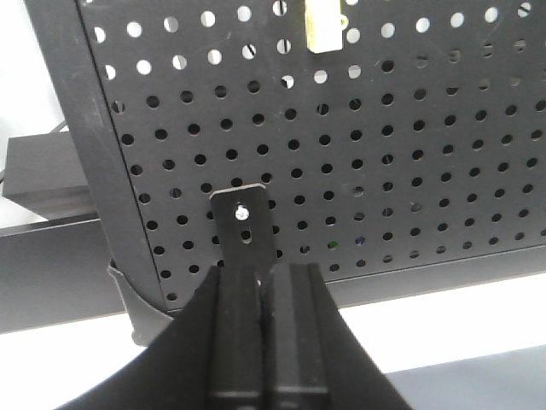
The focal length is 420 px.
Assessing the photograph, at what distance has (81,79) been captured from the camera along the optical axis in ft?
0.608

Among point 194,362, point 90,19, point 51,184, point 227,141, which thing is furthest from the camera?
point 51,184

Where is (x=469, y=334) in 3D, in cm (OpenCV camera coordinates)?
(12.0, 8.6, 24.8)

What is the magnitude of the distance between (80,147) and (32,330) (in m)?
0.152

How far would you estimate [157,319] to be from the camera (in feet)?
0.800

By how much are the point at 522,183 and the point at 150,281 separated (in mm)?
210

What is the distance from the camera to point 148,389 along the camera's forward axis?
62mm

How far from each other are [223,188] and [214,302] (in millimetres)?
126

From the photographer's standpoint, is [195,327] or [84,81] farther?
[84,81]

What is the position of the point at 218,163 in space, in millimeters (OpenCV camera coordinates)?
(-23, -11, 209)

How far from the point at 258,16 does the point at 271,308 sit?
5.36 inches

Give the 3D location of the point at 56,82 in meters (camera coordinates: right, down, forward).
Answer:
(-0.091, -0.045, 0.185)

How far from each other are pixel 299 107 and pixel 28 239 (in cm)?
17.7

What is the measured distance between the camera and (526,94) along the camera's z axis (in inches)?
8.17

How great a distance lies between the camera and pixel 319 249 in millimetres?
236

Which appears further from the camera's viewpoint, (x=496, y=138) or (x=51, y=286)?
(x=51, y=286)

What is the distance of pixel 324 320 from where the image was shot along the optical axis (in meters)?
0.085

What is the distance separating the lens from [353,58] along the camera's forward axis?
195 mm

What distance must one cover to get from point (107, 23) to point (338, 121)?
0.368ft

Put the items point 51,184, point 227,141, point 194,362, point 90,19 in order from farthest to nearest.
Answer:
1. point 51,184
2. point 227,141
3. point 90,19
4. point 194,362

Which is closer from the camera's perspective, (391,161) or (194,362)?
(194,362)

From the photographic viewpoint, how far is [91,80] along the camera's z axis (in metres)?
0.186

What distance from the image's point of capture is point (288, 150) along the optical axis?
0.209 metres
